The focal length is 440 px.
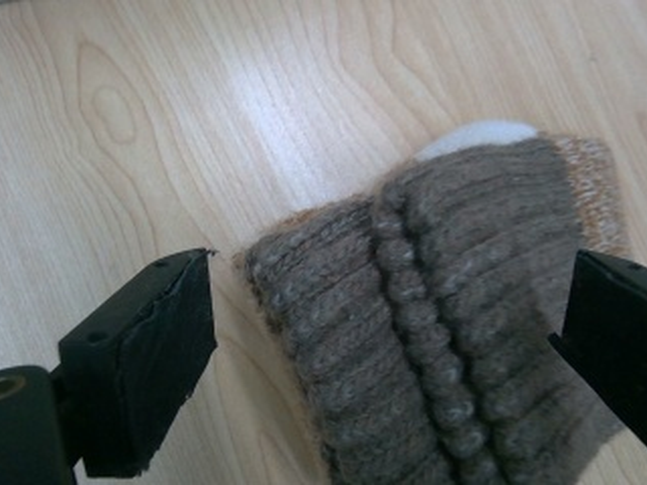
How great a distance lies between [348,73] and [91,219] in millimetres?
119

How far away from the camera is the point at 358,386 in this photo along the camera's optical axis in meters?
0.094

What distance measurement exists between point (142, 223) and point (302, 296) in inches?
3.90

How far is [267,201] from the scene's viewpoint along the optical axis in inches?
6.99

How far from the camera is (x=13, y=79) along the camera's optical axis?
17.1cm

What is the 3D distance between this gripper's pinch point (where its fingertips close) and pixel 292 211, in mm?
75

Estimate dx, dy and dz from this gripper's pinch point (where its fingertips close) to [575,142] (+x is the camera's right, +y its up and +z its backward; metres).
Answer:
(0.063, 0.037, -0.019)

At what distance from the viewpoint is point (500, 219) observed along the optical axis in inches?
4.00

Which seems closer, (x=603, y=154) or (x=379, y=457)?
(x=379, y=457)

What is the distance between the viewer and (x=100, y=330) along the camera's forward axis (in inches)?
2.56

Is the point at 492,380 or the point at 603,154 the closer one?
the point at 492,380

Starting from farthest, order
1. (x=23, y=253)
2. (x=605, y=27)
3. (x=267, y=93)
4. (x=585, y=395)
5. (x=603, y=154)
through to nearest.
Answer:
(x=605, y=27), (x=267, y=93), (x=23, y=253), (x=603, y=154), (x=585, y=395)

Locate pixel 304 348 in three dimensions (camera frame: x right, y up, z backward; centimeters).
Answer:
(-0.4, -2.3, -9.5)

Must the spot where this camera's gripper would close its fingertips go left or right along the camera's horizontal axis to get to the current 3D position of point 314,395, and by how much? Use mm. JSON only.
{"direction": "left", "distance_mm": 17}

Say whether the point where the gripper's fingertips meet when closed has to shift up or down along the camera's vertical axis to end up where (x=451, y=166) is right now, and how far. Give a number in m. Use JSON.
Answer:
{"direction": "up", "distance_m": 0.024}

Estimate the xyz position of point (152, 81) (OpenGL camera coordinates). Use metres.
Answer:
(-0.068, 0.064, -0.178)

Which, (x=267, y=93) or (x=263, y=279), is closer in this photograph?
(x=263, y=279)

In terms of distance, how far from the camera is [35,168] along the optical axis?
167 mm

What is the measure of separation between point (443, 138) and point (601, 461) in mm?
155

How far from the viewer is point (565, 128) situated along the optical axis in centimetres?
20.2

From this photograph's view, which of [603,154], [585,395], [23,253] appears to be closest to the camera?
[585,395]

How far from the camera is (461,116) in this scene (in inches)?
7.69

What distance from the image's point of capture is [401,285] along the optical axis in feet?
0.320

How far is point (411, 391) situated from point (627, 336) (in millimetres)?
45

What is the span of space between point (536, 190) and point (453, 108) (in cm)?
9.4

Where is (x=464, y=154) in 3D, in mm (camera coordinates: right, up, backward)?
(34, 21, -104)

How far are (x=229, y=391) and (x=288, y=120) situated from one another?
0.110 m
